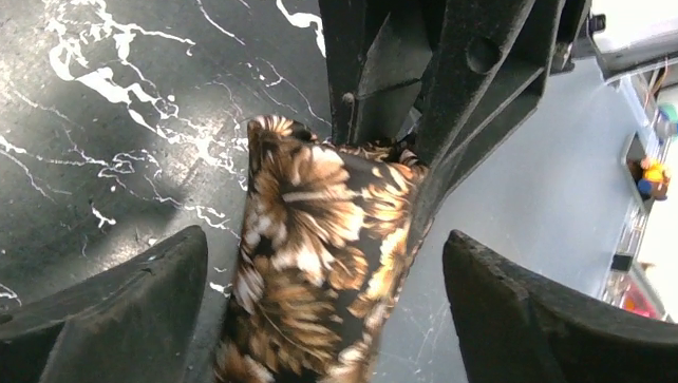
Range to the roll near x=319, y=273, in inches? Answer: From the lens, the roll near x=319, y=273 is about 3.9 in away.
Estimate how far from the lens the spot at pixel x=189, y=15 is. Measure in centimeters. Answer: In camera coordinates, the spot at pixel x=189, y=15 has a depth of 31.6 cm.
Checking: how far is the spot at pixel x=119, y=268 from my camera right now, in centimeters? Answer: The spot at pixel x=119, y=268 appears at a camera distance of 10.4 cm.
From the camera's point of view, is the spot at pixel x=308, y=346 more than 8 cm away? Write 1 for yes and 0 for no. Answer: 1
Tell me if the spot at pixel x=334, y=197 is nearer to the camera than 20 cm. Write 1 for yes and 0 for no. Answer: 1
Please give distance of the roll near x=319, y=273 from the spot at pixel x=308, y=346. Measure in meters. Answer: Taking depth into account, the roll near x=319, y=273 and the spot at pixel x=308, y=346 are 0.018 m apart.
